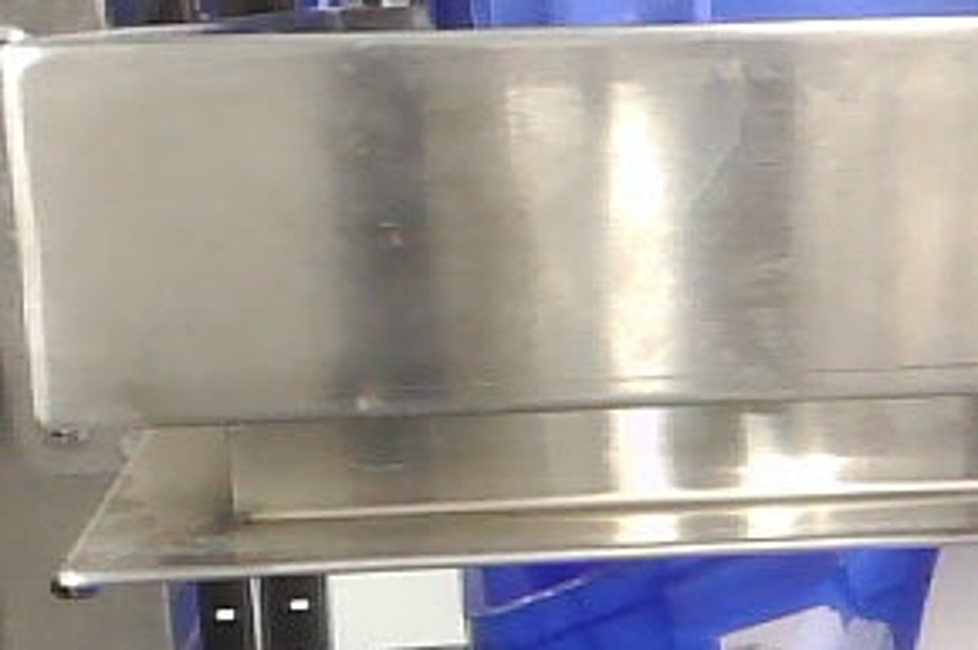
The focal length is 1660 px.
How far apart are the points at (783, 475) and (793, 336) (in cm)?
4.7
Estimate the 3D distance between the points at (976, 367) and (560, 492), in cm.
8.9
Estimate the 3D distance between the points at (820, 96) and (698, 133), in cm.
2.3
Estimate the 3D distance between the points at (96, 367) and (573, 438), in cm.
9.9
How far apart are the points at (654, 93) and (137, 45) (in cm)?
9.2
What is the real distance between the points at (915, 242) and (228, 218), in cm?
12.5
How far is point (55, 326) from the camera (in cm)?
30.0
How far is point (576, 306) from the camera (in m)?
0.307
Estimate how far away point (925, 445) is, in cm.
34.9
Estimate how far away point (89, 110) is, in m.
0.292
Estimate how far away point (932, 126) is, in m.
0.303
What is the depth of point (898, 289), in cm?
30.9
